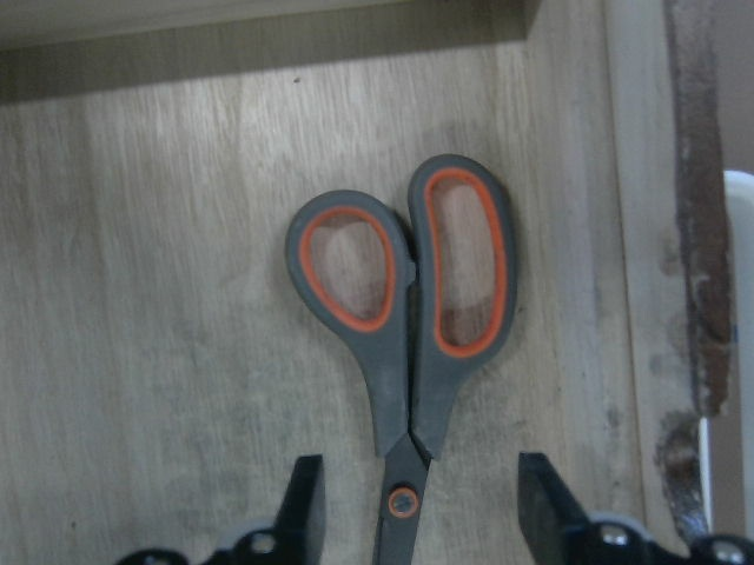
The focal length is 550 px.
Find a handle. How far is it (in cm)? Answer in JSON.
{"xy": [445, 364], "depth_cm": 18.5}
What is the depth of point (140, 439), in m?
0.19
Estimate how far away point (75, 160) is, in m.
0.18
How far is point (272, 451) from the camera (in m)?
0.20
